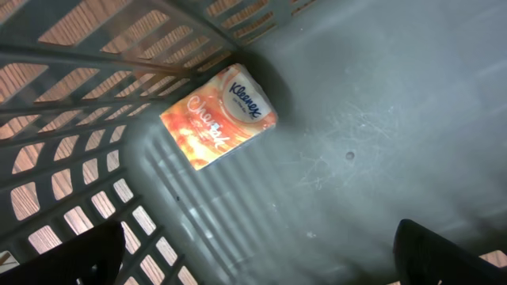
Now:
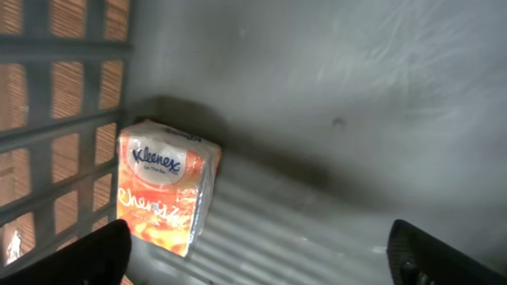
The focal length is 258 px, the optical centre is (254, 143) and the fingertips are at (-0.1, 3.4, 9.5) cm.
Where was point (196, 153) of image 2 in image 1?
[273, 115]
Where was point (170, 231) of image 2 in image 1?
[207, 148]
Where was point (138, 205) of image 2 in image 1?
[201, 117]
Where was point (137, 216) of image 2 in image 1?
[191, 123]
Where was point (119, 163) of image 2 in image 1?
[212, 81]
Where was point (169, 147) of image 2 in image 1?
[261, 99]
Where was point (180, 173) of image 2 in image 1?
[254, 120]
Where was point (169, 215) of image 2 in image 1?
[218, 138]
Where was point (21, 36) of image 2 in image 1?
out of view
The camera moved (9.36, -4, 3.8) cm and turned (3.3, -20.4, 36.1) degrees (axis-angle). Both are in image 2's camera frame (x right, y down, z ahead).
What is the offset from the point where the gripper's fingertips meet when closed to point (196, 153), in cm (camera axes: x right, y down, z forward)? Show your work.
Match in image 1: (273, 115)
Lens distortion: small
Corrected for the turn = (273, 115) rotated by (-3.3, 20.4, -36.1) degrees = (347, 92)
Disparity in x = 347 - 196 = 151 px
Pixels from centre = 347 - 254 = 93 px
Depth = (focal length * move right - pixels from centre * move ahead) / disparity = (258 * 9.36 - 93 * 3.8) / 151 = (2414.88 - 353.4) / 151 = 2061.48 / 151 = 13.7 cm
Right of the camera = (x - centre x) * depth / focal length = (196 - 254) * 13.7 / 258 = -3.1 cm
Down from the camera = (y - centre y) * depth / focal length = (153 - 143) * 13.7 / 258 = 0.5 cm
From the fingertips = (right, down, depth) - fingertips = (-3.1, 0.5, 13.7) - (-0.1, 3.4, 9.5) = (-3.0, -2.9, 4.2) cm
Between the fingers? no
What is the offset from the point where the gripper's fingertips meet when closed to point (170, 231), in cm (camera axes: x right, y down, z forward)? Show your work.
Match in image 1: (207, 148)
Lens distortion: small
Corrected for the turn = (207, 148) rotated by (-3.3, 20.4, -36.1) degrees = (311, 161)
Disparity in x = 311 - 170 = 141 px
Pixels from centre = 311 - 254 = 57 px
Depth = (focal length * move right - pixels from centre * move ahead) / disparity = (258 * 9.36 - 57 * 3.8) / 141 = (2414.88 - 216.6) / 141 = 2198.28 / 141 = 15.6 cm
Right of the camera = (x - centre x) * depth / focal length = (170 - 254) * 15.6 / 258 = -5.1 cm
Down from the camera = (y - centre y) * depth / focal length = (231 - 143) * 15.6 / 258 = 5.3 cm
From the fingertips = (right, down, depth) - fingertips = (-5.1, 5.3, 15.6) - (-0.1, 3.4, 9.5) = (-5.0, 1.9, 6.1) cm
Between the fingers? no
